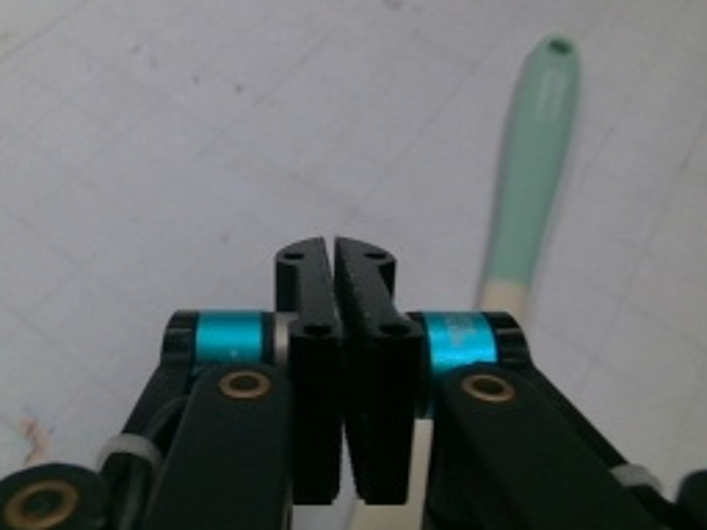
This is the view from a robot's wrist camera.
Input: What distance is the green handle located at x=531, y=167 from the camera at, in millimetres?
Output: It's 189 millimetres away.
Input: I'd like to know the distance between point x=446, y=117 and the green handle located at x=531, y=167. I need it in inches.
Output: 1.2 inches or so.
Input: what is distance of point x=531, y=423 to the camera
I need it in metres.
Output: Estimated at 0.064 metres.
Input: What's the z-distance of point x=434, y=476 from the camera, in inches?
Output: About 2.8 inches from the camera.
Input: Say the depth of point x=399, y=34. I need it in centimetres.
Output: That's 21.6 centimetres.
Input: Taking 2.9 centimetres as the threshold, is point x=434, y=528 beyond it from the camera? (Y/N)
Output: Y
